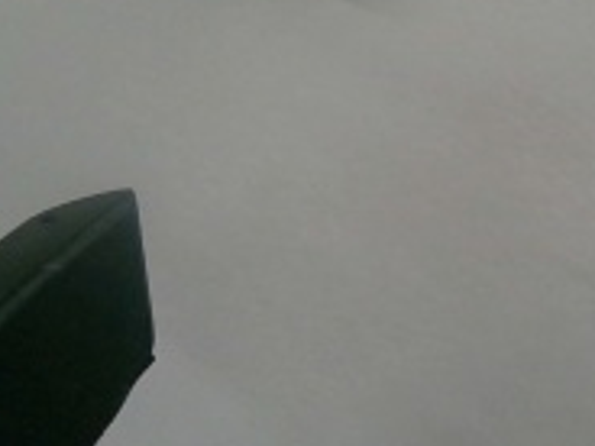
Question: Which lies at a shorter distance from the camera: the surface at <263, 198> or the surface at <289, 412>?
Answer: surface at <289, 412>

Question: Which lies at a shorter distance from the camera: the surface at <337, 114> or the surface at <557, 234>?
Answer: surface at <557, 234>

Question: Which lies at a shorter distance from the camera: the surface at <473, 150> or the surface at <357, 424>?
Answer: surface at <357, 424>

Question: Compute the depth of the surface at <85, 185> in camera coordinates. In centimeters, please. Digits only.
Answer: 21.4

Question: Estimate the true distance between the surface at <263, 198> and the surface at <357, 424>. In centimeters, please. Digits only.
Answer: 6.8

